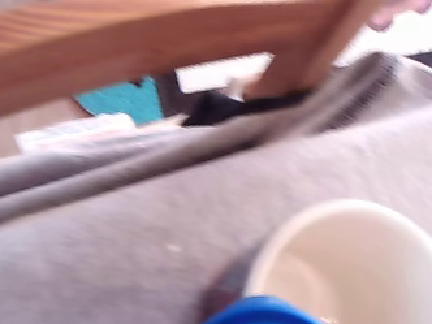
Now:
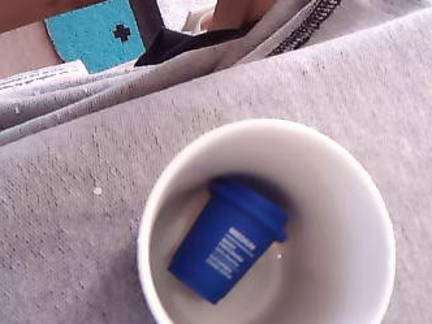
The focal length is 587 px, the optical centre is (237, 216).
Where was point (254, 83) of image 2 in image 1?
[315, 157]
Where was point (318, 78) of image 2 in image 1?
[372, 156]
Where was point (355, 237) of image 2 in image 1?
[425, 310]
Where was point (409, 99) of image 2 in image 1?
out of view
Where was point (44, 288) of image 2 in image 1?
out of view
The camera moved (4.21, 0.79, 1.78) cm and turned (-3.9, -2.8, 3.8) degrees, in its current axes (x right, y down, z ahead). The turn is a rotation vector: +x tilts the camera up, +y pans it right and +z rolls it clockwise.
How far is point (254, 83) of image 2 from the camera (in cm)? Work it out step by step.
Match in image 1: (315, 157)
Lens distortion: small
Without the rotation = (315, 157) rotated by (3.9, 2.8, -3.8) degrees = (340, 110)
Parallax in x = 340 - 254 = 86 px
Pixels from centre = 340 - 237 = 103 px
Depth = (focal length * move right - pixels from centre * move ahead) / parallax = (587 * 4.21 - 103 * 1.78) / 86 = (2471.27 - 183.34) / 86 = 2287.93 / 86 = 26.6 cm
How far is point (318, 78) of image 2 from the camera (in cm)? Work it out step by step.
Match in image 1: (372, 156)
Lens distortion: small
Without the rotation = (372, 156) rotated by (3.9, 2.8, -3.8) degrees = (398, 104)
Parallax in x = 398 - 318 = 80 px
Pixels from centre = 398 - 237 = 161 px
Depth = (focal length * move right - pixels from centre * move ahead) / parallax = (587 * 4.21 - 161 * 1.78) / 80 = (2471.27 - 286.58) / 80 = 2184.69 / 80 = 27.3 cm
